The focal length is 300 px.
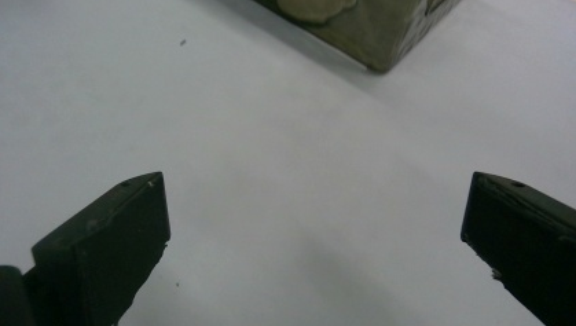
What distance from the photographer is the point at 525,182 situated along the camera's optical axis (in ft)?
0.59

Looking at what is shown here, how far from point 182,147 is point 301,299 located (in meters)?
0.11

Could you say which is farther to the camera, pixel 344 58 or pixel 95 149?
pixel 344 58

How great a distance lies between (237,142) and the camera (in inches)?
7.39

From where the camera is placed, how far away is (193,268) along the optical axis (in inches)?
5.94

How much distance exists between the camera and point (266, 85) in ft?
0.69

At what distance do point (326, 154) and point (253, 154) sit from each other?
0.04 meters

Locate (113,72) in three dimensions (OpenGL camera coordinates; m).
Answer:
(-0.126, 0.065, -0.214)

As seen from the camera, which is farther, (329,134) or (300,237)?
(329,134)

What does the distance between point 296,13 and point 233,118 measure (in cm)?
10.2

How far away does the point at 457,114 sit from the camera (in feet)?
0.67

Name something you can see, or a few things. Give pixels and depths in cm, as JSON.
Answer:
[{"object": "basket", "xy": [355, 26], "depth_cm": 20.0}]

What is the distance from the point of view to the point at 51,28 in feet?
0.78

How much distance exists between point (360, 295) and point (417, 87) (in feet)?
0.48

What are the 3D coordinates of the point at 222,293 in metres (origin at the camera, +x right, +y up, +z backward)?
(-0.032, -0.064, -0.146)

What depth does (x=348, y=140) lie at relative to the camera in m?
0.19

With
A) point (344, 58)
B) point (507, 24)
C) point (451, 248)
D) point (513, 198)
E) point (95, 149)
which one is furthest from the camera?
point (507, 24)

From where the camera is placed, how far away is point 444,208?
0.558 ft
